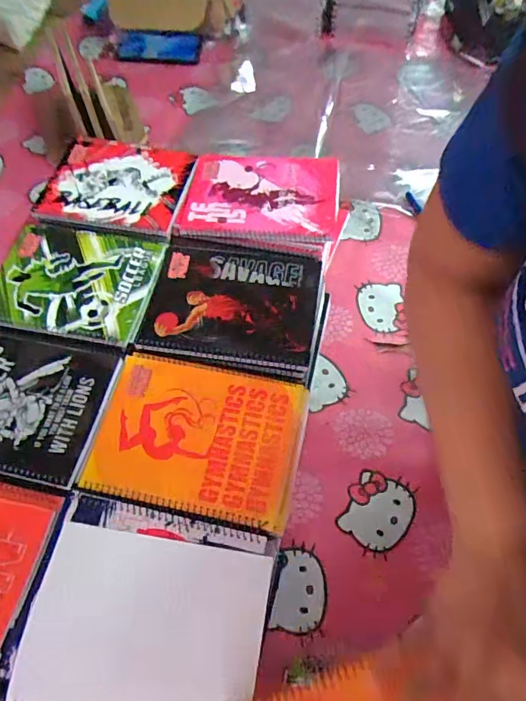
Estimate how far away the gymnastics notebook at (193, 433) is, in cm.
48.4
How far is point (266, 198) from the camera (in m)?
0.627
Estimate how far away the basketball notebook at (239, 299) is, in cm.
56.4
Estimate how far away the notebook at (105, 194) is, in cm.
65.1
